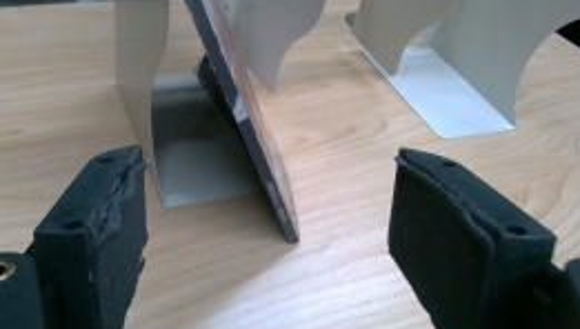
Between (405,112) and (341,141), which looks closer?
(341,141)

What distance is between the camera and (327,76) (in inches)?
17.89

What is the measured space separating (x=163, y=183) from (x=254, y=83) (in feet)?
0.475

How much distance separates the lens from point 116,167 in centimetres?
8.5

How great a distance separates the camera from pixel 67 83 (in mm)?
361

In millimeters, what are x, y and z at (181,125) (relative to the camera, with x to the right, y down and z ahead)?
(-83, -29, 356)

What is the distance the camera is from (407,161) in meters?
0.099

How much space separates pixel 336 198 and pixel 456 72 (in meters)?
0.242

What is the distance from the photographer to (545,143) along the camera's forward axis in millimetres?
458

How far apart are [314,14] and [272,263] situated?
16.1cm

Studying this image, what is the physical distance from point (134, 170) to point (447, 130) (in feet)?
1.251

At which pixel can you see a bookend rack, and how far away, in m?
[141,45], 0.286 m

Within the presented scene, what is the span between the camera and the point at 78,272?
0.067 m

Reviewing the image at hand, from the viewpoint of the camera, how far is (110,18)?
439mm

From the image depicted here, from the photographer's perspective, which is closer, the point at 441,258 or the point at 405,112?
the point at 441,258

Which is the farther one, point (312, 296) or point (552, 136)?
point (552, 136)

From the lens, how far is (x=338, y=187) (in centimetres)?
35.2

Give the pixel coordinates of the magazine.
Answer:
(241,90)

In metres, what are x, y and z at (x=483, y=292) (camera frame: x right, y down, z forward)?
(0.028, 0.019, 0.076)
